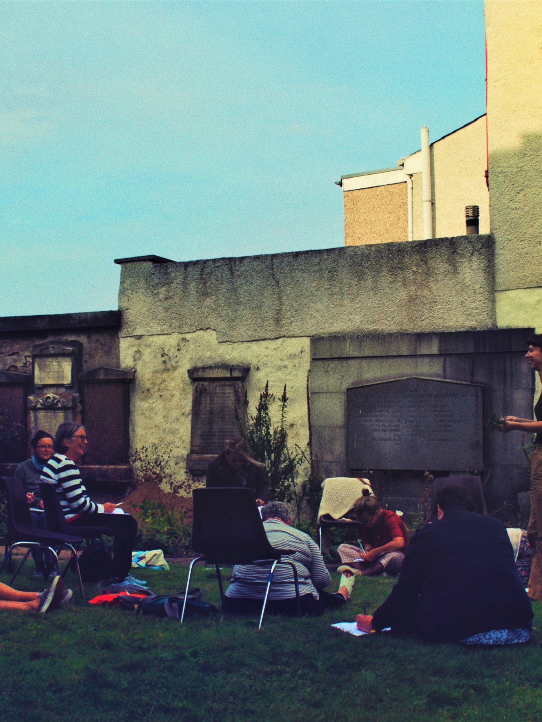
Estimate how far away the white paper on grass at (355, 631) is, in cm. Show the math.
Endpoints: (333, 623), (386, 632)
Actual size ≈ 32.1 cm
Apparent size = √((386 - 333)² + (632 - 623)²) = 54 px
Focal length ≈ 880 px
Depth = focal length · actual size / apparent size = 880 · 32.1 / 54 = 523.1 cm
